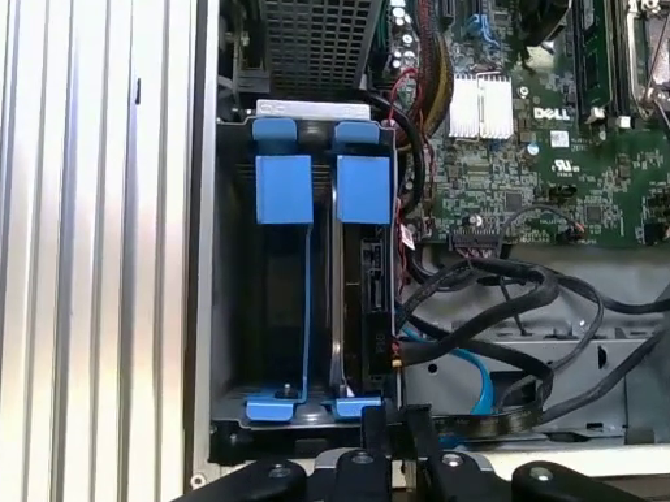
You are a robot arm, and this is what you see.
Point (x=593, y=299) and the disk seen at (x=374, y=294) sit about twenty-two centimetres from each other.
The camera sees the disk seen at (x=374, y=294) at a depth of twenty centimetres.
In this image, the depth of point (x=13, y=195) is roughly thirty-three centimetres.
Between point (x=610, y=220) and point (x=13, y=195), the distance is forty centimetres.
